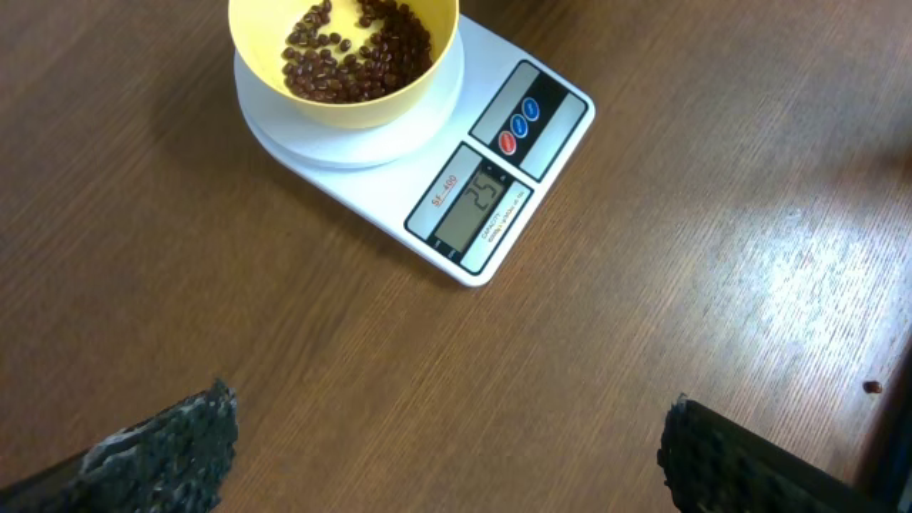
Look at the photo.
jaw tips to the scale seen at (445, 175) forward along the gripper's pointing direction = 0.21 m.
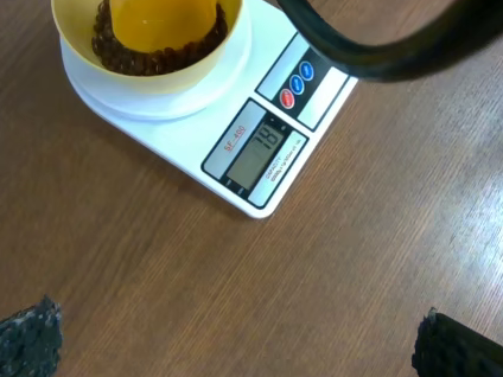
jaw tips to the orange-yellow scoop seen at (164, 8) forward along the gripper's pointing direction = 0.21 m.
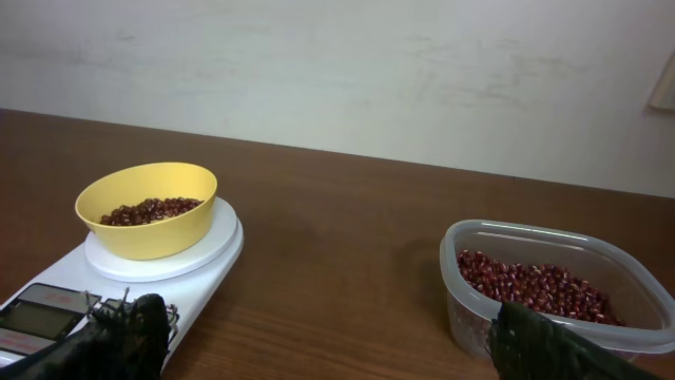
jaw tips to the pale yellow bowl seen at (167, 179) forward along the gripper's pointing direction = 0.27 m.
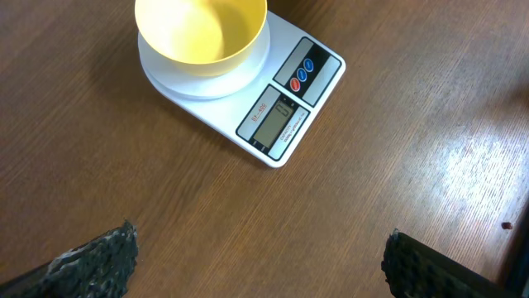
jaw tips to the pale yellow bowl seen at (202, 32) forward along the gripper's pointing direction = 0.24 m.
